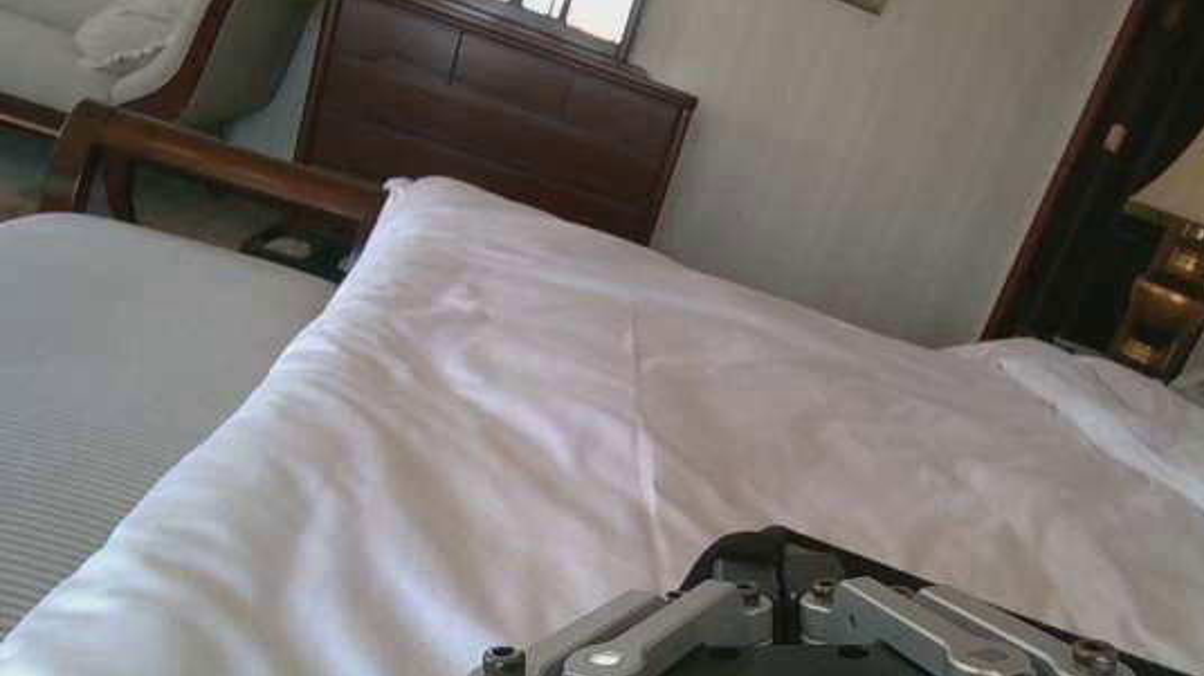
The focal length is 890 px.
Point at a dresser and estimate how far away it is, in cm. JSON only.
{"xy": [427, 86], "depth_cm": 272.5}
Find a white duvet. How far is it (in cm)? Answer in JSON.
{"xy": [526, 412], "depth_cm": 74.0}
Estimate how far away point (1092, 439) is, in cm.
140.1
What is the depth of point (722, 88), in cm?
335.5
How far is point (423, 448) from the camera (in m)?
0.63
